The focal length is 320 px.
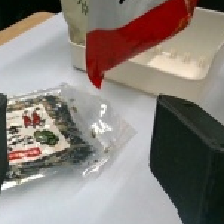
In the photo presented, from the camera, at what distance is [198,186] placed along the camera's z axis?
87mm

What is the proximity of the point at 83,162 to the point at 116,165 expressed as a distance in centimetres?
4.4

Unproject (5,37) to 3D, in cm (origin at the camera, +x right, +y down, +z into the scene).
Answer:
(-22.3, -15.5, 65.6)

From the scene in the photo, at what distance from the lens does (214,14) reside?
20.88 inches

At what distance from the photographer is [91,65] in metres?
0.317

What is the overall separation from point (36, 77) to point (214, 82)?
28.7 centimetres

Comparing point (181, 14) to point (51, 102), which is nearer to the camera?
point (181, 14)

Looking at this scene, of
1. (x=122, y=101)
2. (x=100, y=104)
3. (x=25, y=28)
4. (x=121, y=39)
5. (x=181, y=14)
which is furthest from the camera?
(x=25, y=28)

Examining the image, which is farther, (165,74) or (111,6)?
(165,74)

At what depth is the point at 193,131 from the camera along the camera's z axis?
90 mm

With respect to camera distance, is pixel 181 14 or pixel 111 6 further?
pixel 181 14

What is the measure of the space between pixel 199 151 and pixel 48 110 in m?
0.363

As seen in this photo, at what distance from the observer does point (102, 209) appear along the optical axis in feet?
1.091

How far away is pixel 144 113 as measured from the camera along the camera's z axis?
0.471m

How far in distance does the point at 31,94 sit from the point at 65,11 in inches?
5.35

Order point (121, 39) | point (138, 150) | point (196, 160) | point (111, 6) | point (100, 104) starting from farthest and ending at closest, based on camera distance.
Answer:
point (100, 104) → point (138, 150) → point (121, 39) → point (111, 6) → point (196, 160)

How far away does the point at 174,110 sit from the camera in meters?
0.102

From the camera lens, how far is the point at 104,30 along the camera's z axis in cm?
29.5

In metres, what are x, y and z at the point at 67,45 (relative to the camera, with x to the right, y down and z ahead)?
(-0.087, -0.127, 0.621)

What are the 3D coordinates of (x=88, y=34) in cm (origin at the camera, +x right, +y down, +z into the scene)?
(-2.2, -6.8, 29.0)

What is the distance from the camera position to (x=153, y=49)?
23.50 inches

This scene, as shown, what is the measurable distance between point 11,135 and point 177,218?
0.211m
